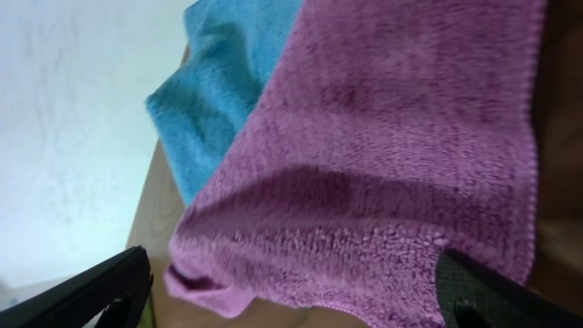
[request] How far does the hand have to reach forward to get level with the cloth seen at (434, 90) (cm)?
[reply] Still 3.4 centimeters.
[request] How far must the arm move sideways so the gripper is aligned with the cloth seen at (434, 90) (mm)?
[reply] About 51 millimeters right, I think.
